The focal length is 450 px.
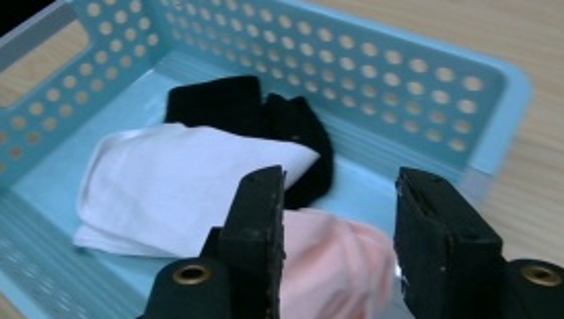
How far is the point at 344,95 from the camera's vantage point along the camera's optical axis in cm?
28.9

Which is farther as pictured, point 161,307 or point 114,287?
point 114,287

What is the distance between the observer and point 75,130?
34.6 centimetres

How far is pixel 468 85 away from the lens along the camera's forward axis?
0.23m

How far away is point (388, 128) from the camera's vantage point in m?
0.28

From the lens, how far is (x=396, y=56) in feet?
0.80

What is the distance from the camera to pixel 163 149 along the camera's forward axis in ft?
0.87

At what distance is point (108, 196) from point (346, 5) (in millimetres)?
259

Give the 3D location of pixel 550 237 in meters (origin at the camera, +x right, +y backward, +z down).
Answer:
(0.149, -0.239, 0.043)

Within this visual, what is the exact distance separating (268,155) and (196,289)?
18.7 cm

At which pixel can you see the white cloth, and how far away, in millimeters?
(163, 186), 253 millimeters

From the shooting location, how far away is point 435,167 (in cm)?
27.2

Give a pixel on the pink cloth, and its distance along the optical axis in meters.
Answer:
(334,278), 0.222 meters

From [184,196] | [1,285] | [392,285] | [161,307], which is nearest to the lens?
[161,307]

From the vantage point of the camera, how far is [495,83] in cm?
21.3

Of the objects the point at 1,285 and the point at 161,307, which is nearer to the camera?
the point at 161,307

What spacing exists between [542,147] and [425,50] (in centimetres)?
11.3

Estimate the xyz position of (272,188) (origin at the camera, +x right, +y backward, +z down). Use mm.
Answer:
(-2, -93, 6)

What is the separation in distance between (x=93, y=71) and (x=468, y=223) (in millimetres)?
326
